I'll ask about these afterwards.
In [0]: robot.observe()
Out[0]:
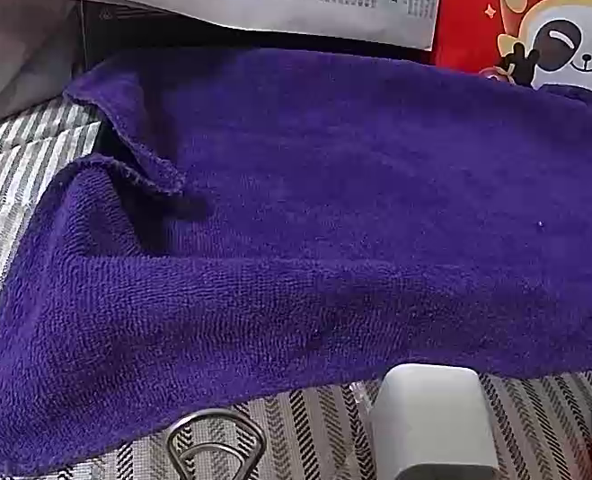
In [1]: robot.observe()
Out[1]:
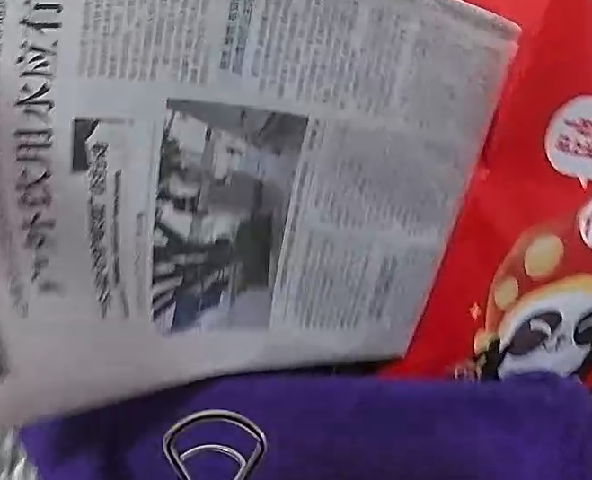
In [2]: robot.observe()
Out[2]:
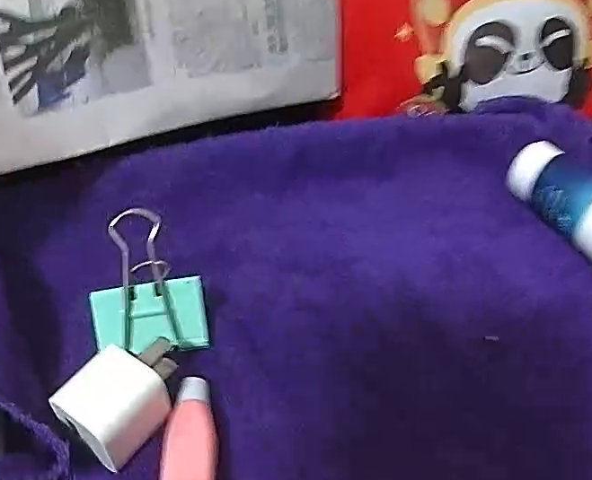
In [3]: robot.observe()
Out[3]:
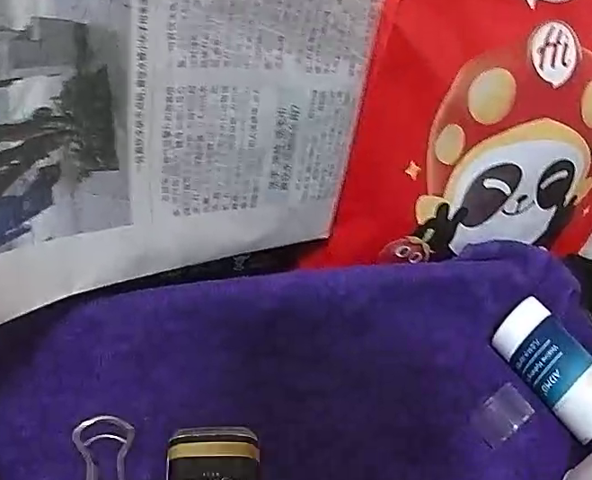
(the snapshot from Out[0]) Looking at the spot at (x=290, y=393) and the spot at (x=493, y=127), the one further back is the spot at (x=493, y=127).
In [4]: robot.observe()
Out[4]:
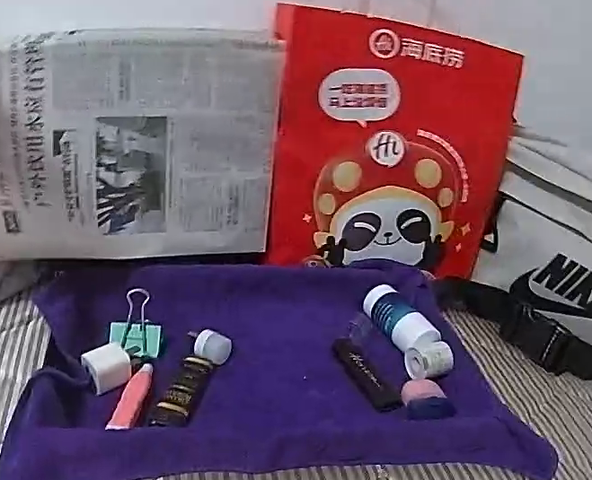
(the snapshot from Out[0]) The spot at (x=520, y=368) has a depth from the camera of 6.5 inches.
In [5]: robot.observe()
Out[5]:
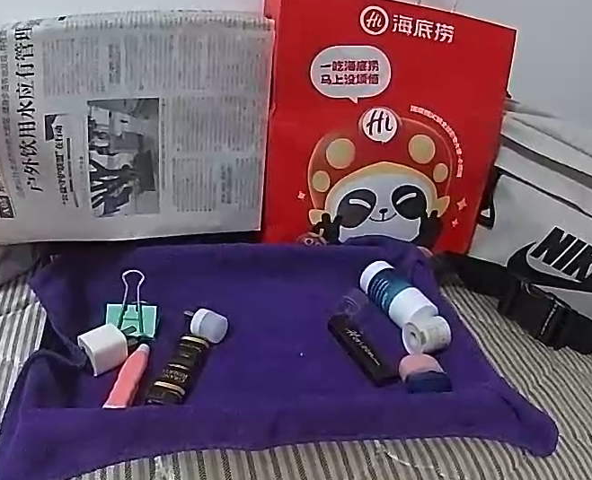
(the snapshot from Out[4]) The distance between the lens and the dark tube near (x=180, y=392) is 14.7 inches.
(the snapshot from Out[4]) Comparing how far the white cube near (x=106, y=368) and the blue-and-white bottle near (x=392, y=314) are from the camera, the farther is the blue-and-white bottle.
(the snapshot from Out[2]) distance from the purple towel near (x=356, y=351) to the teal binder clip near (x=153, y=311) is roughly 3.1 inches
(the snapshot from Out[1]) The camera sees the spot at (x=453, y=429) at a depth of 12.4 inches.
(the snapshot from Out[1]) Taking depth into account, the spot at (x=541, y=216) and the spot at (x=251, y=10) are 7.4 inches apart.
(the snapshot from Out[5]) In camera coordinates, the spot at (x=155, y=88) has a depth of 17.7 inches.
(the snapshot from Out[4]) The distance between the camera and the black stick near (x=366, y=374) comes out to 16.7 inches.
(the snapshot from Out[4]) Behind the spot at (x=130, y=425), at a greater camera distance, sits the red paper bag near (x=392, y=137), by 6.6 inches.
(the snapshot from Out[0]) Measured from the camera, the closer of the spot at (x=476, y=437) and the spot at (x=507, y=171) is the spot at (x=476, y=437).
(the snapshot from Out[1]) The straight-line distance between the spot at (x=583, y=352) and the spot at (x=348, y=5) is 11.6 inches.
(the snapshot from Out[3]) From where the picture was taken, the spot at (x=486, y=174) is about 10.6 inches away.
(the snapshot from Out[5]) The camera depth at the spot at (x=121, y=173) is 18.2 inches.
